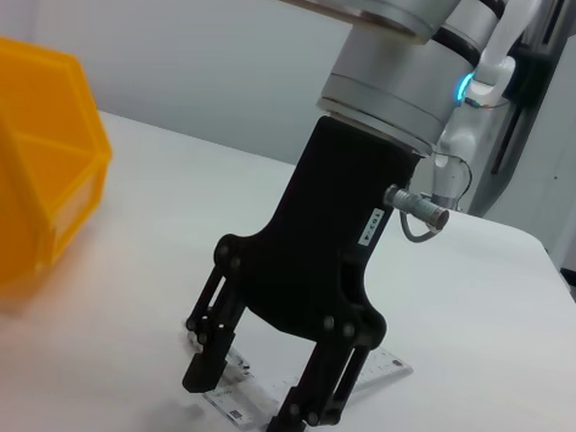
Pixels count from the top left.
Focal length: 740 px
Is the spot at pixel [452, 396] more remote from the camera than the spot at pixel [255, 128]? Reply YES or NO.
NO.
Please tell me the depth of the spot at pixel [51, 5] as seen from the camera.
0.840 meters.
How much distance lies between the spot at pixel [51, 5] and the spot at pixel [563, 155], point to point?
1.568 meters.
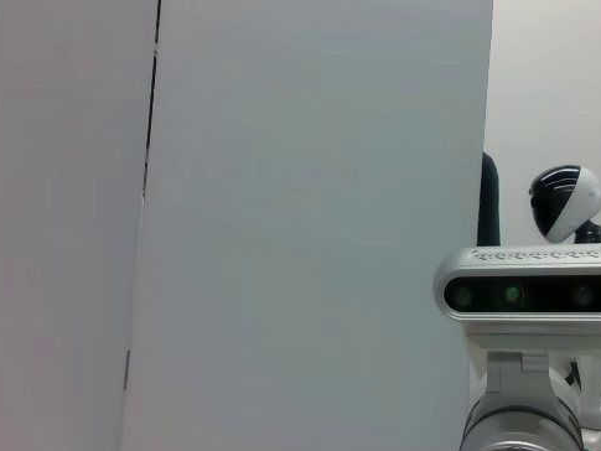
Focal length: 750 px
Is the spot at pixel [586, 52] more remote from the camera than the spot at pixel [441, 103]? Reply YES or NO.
YES.
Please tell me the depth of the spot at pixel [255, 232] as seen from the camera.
0.896 meters.
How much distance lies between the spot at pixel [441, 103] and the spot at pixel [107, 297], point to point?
0.450 meters.
